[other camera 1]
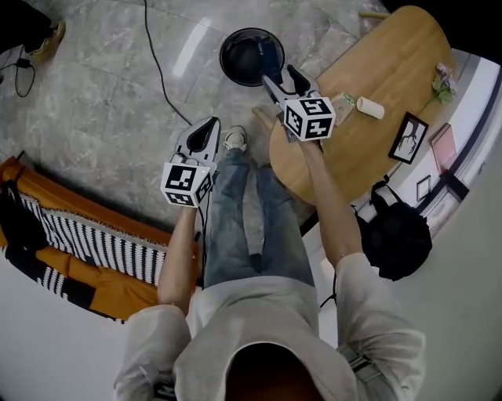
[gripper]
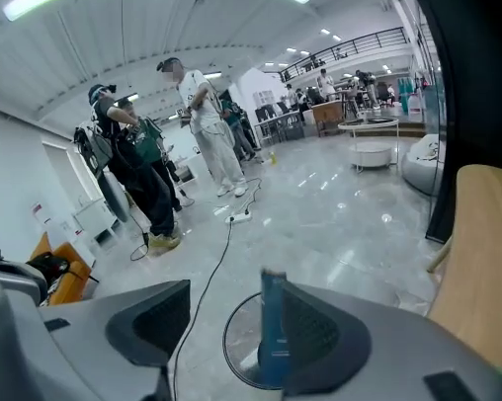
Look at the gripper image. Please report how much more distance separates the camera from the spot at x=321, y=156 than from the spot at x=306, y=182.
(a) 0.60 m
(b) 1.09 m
(a) 0.60 m
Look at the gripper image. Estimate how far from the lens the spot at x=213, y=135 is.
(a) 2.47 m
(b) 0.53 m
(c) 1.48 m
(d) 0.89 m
(c) 1.48 m
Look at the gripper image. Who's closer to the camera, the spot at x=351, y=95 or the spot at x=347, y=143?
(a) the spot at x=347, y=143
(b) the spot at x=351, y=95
(a) the spot at x=347, y=143
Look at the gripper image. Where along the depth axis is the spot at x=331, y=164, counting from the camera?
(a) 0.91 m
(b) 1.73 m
(b) 1.73 m
